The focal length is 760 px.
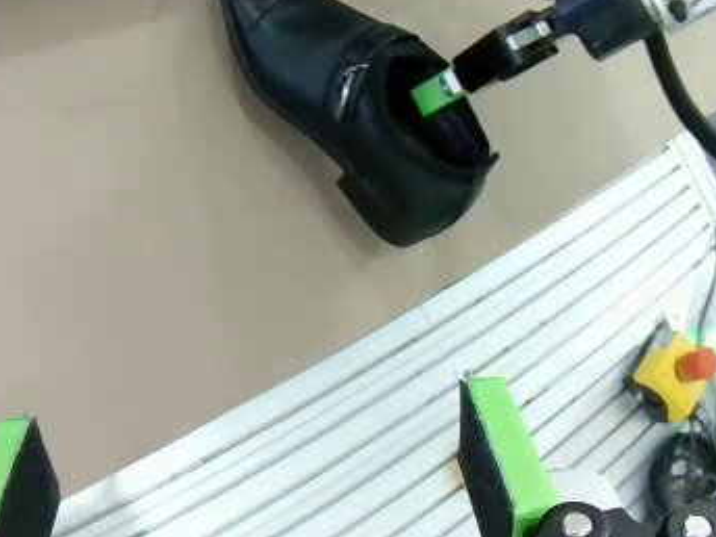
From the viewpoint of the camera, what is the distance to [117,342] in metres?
0.494

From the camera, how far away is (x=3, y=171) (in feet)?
1.584

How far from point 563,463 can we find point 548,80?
40.3 cm

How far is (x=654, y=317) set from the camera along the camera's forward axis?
893 mm

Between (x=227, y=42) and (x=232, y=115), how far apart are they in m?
0.065

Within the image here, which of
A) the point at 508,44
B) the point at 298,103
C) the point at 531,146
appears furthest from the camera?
the point at 531,146

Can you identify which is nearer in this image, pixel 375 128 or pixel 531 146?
pixel 375 128

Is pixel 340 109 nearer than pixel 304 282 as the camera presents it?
Yes

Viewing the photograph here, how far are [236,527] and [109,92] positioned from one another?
0.383 m

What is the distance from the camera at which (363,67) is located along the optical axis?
49.3cm

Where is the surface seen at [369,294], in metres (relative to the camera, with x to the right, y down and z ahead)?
(0.009, 0.020, 0.582)

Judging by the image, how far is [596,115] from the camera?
2.414 feet

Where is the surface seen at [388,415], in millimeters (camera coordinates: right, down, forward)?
(31, 140, 718)

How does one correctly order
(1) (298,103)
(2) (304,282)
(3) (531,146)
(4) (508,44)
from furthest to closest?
1. (3) (531,146)
2. (2) (304,282)
3. (1) (298,103)
4. (4) (508,44)

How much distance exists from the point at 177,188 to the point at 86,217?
0.233 feet

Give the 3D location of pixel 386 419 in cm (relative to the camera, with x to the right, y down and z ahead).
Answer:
(2.9, 14.4, 71.6)

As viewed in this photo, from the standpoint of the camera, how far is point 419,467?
2.365ft

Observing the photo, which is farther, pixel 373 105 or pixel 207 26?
pixel 207 26

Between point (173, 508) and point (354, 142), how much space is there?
0.348 meters

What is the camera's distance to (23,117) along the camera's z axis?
0.497 metres

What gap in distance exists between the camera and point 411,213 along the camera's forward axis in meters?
0.530

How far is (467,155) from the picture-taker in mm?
533

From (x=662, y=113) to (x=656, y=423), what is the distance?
362 mm
